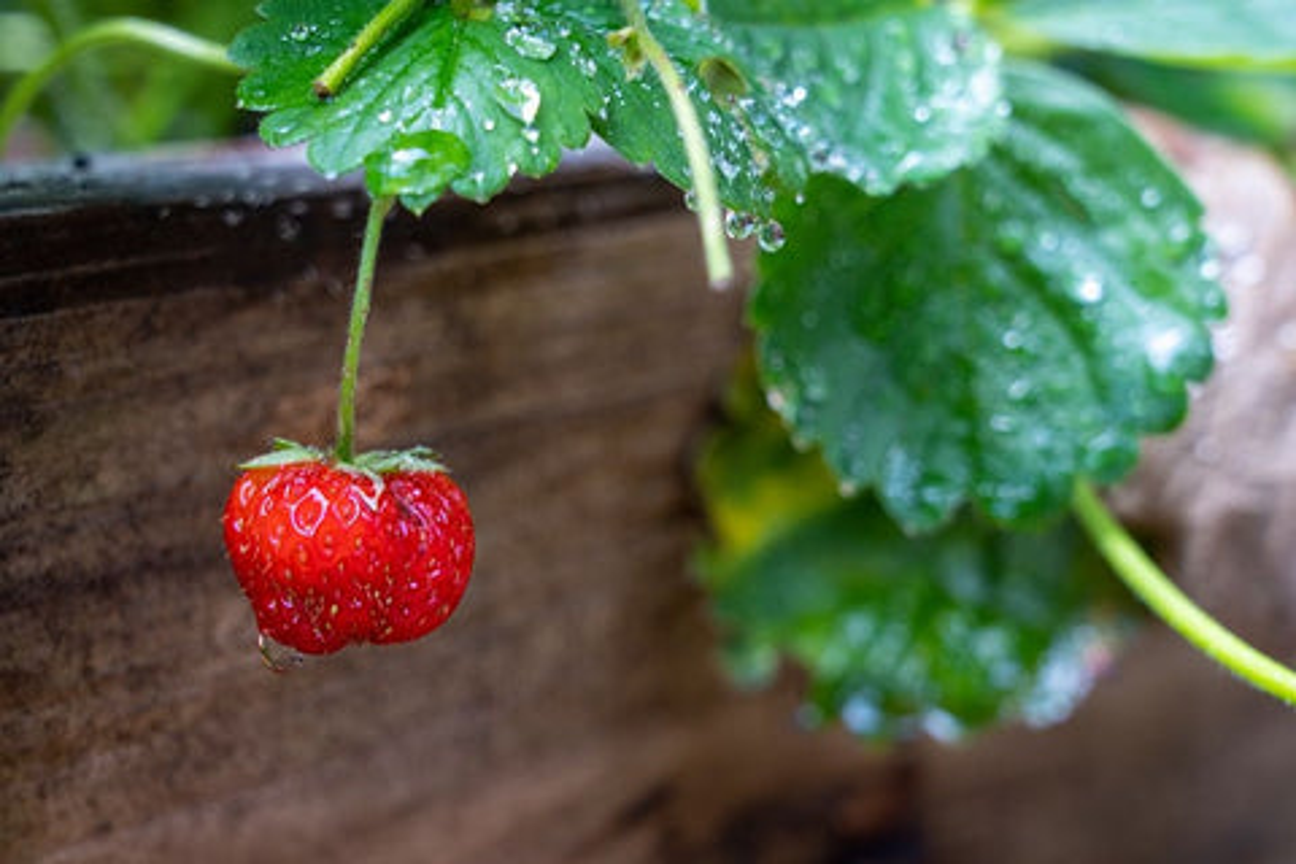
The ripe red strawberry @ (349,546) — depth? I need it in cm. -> The camera is 22.0 cm from the ripe red strawberry @ (349,546).
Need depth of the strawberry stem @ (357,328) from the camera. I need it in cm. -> 22.1 cm or so.
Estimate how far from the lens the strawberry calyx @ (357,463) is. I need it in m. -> Looks like 0.228 m.
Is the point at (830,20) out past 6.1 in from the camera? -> Yep.
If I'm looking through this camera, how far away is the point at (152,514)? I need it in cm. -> 26.7 cm, roughly.
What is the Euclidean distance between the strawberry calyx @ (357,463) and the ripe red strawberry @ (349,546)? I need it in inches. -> Around 0.5 in, point to point.
